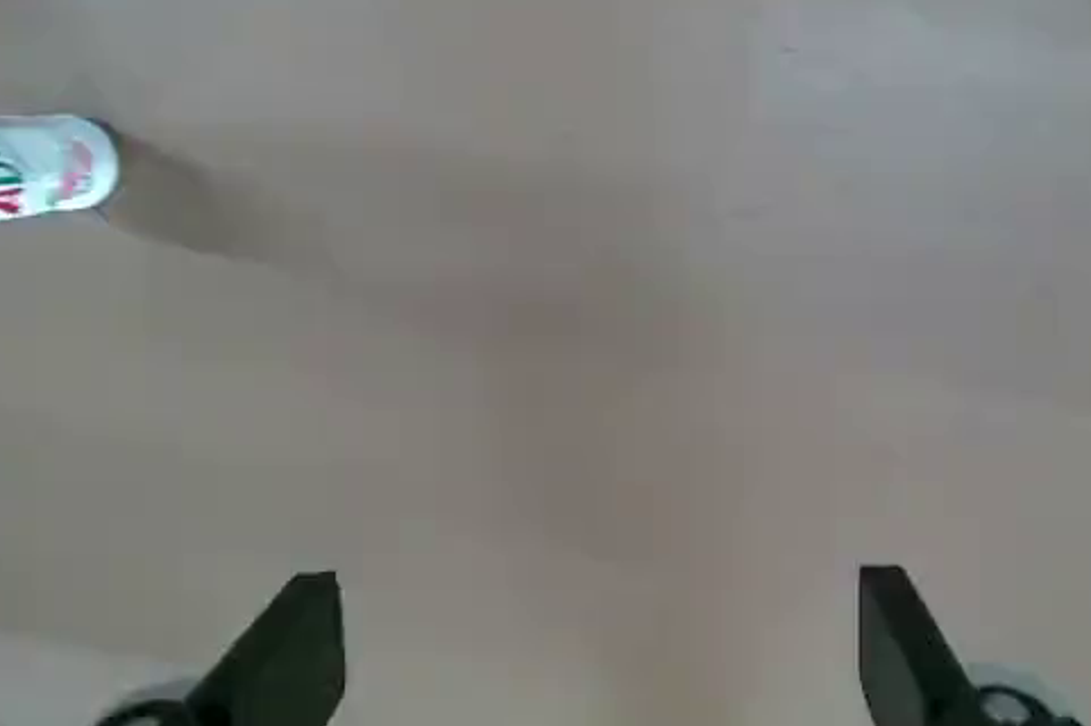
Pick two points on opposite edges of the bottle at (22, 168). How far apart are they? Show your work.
True size ≈ 6.1 cm
Opposite edges: (20, 119), (24, 216)
Size in the image = √((24 − 20)² + (216 − 119)²) = 97 px
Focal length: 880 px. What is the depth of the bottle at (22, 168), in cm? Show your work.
Distance from the camera = focal length × true size ÷ size in the image = 880 × 6.1 ÷ 97 = 55.3 cm
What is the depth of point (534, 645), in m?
0.67
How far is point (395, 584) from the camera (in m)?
0.67
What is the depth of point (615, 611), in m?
0.67
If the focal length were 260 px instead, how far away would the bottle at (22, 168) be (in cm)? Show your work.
Distance from the camera = focal length × true size ÷ size in the image = 260 × 6.1 ÷ 97 = 16.4 cm
